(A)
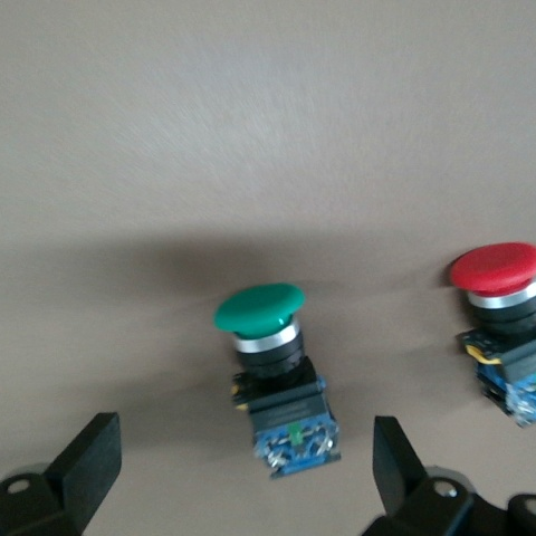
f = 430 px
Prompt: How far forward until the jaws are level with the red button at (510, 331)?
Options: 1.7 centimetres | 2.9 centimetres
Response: 2.9 centimetres

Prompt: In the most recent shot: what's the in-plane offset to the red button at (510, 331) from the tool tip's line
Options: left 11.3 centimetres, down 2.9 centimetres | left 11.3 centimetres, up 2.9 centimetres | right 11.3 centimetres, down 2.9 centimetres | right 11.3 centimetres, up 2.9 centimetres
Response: right 11.3 centimetres, up 2.9 centimetres

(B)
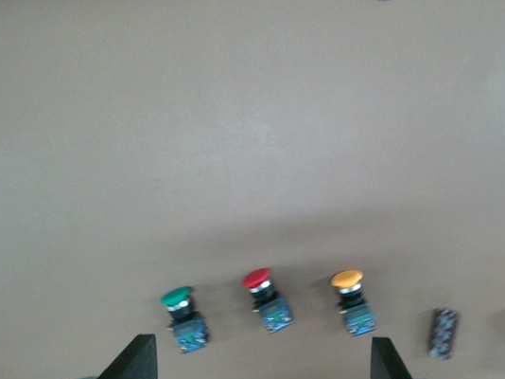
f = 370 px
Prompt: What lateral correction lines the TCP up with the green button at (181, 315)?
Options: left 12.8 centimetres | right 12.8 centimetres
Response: left 12.8 centimetres

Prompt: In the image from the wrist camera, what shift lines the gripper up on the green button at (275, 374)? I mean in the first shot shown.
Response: right 0.9 centimetres, up 1.4 centimetres

